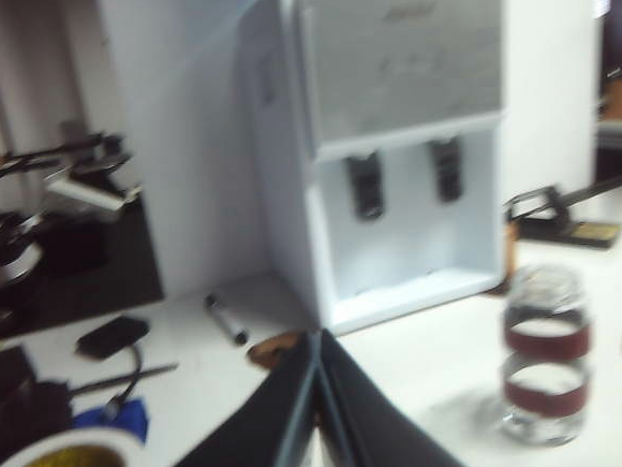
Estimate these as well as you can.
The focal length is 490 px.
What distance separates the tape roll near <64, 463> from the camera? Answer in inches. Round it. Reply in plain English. The tape roll near <64, 463> lies at roughly 15 in from the camera.
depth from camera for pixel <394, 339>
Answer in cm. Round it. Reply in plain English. Pixel <394, 339> is at a depth of 55 cm.
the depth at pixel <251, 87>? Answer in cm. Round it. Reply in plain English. The distance from the camera to pixel <251, 87> is 65 cm.
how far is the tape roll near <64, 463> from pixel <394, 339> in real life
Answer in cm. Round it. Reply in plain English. The estimated distance from the tape roll near <64, 463> to pixel <394, 339> is 34 cm.
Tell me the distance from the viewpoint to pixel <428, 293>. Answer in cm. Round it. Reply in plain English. The range from the camera to pixel <428, 293> is 60 cm.
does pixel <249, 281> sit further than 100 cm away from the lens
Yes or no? no
